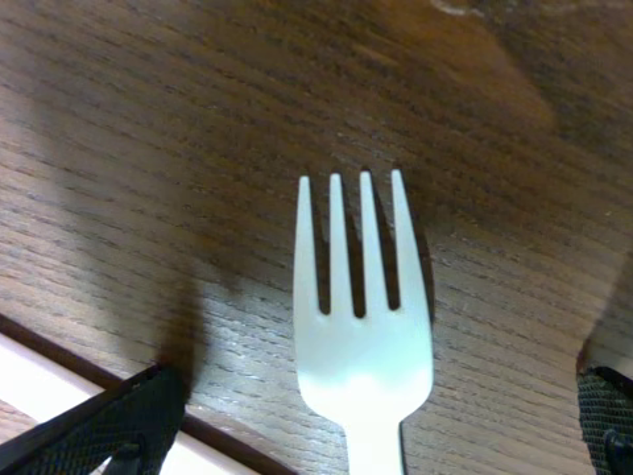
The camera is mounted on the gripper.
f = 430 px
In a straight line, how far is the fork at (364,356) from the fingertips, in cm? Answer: That's about 1.1 centimeters.
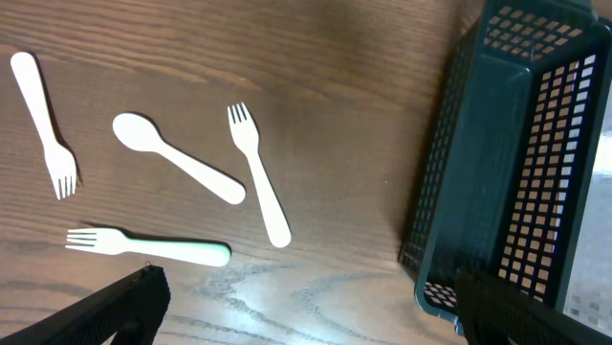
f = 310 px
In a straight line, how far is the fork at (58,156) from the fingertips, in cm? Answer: That's about 34.7 centimeters.
